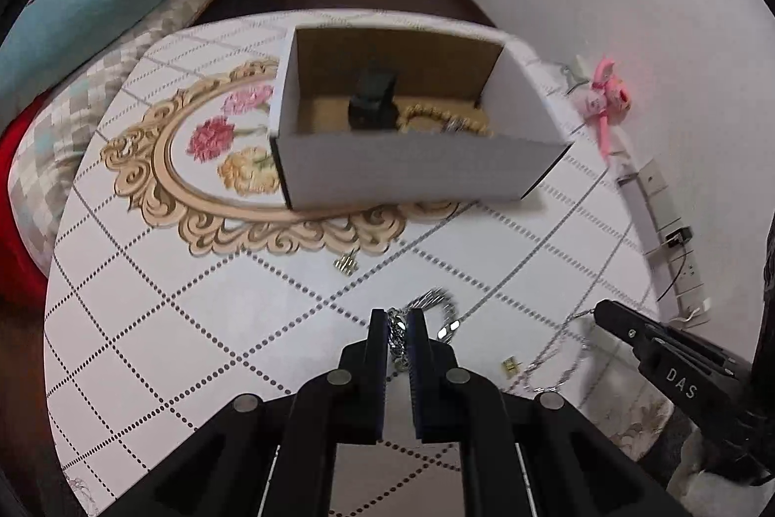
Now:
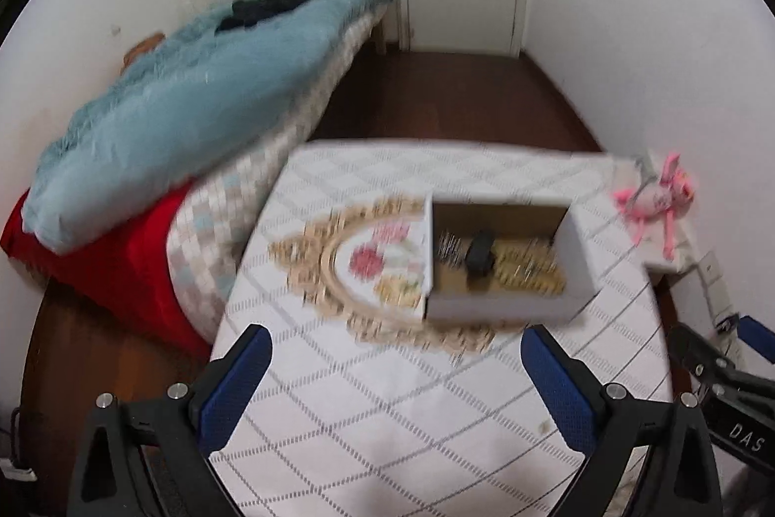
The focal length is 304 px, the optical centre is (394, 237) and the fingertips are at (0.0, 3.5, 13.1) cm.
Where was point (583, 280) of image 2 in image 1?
[542, 126]
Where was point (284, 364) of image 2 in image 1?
[106, 304]
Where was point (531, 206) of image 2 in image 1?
[446, 36]
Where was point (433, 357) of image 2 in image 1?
[308, 262]
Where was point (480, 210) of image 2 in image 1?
[370, 41]
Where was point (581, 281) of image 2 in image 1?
[538, 128]
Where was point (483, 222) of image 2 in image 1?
[377, 60]
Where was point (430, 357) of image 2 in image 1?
[303, 263]
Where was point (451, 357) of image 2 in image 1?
[339, 260]
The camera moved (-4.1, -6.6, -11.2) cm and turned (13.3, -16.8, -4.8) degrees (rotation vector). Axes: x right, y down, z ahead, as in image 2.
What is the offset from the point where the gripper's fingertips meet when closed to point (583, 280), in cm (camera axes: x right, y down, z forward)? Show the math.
Match in image 1: (542, 126)
Lens distortion: too large to triangulate
Depth by eye ~ 27.1 cm
Right of the camera ~ 19.8 cm
Down from the camera ~ 4.5 cm
From the fingertips = (right, down, depth) - fingertips = (19.8, 4.5, 27.1) - (0.0, 3.5, 13.1) = (19.8, 1.0, 14.0) cm
Between the fingers? no
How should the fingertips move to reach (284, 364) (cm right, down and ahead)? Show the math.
Match in image 1: (106, 304)
Lens distortion: too large to triangulate
Depth by eye ~ 28.5 cm
Right of the camera ~ -11.6 cm
Down from the camera ~ 13.3 cm
From the fingertips = (right, down, depth) - fingertips = (-11.6, 13.3, 28.5) - (0.0, 3.5, 13.1) = (-11.6, 9.8, 15.4) cm
Between the fingers? no
